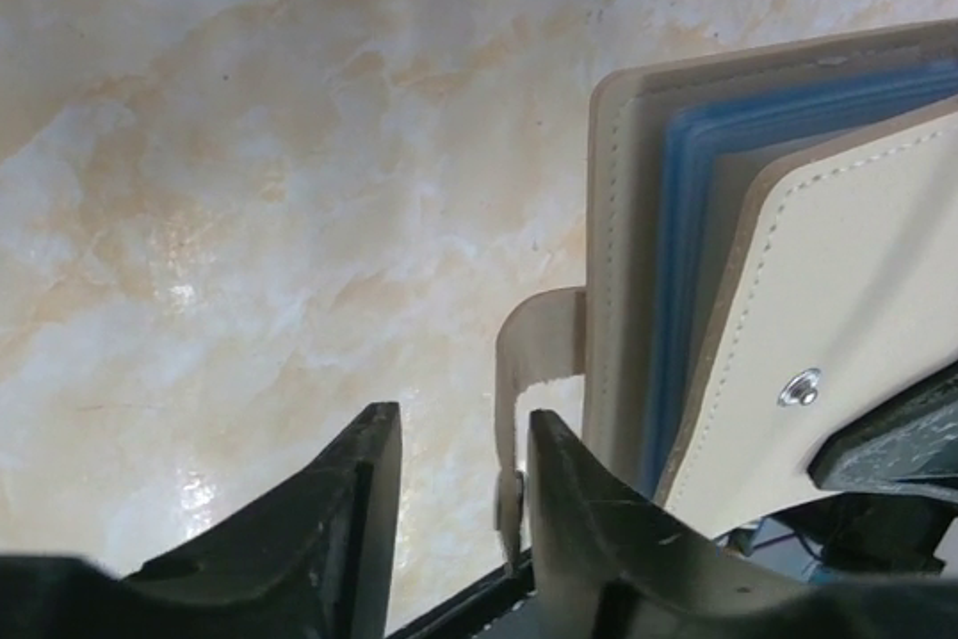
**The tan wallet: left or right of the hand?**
right

